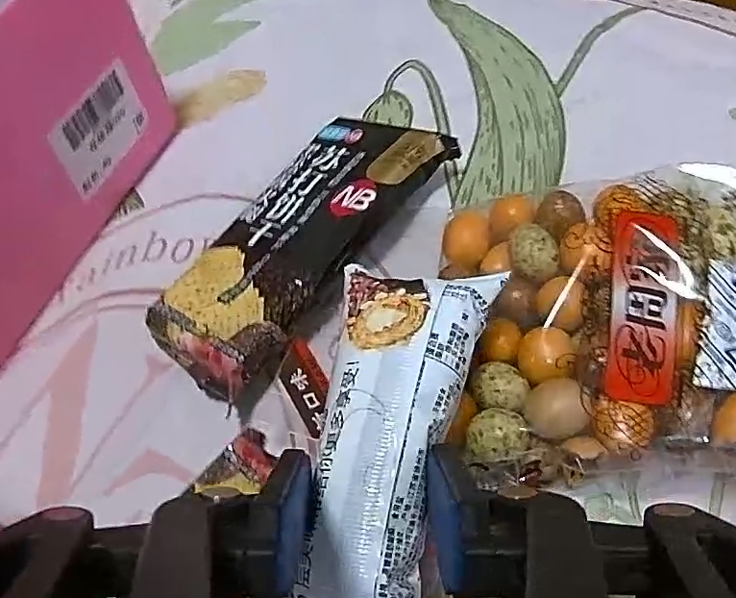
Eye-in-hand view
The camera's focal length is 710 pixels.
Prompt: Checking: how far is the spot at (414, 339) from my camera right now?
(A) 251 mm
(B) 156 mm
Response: B

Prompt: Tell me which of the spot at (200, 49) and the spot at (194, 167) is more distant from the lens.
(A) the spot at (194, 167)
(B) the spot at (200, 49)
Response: B

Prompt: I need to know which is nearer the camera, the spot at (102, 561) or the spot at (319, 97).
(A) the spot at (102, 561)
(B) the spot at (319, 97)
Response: A

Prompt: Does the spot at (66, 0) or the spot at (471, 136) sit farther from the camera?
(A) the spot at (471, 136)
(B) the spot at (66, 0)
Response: A

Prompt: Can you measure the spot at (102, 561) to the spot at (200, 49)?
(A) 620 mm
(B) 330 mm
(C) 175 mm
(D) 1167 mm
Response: B

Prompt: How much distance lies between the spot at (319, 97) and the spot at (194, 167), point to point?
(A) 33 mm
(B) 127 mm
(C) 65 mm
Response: C

